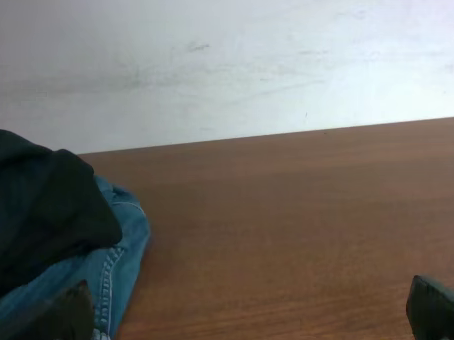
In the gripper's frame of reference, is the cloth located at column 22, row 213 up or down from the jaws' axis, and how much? down by 1.9 in
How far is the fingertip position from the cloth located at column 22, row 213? approx. 8.1 in
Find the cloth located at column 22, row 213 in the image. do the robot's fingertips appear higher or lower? lower
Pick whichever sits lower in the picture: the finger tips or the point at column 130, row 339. the point at column 130, row 339
